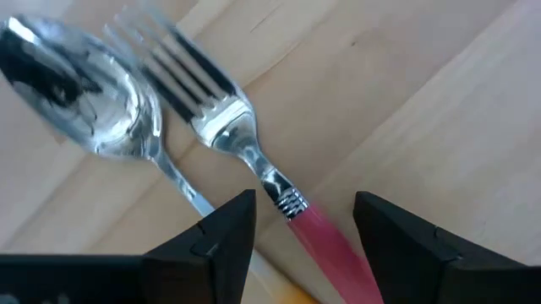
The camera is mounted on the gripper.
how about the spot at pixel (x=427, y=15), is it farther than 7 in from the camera No.
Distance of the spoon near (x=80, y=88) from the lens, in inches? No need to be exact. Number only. 4
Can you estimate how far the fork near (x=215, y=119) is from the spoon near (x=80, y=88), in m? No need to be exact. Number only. 0.06
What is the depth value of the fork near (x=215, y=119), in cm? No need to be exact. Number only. 11
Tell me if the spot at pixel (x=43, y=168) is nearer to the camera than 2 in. No.
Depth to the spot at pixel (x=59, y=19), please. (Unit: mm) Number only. 117
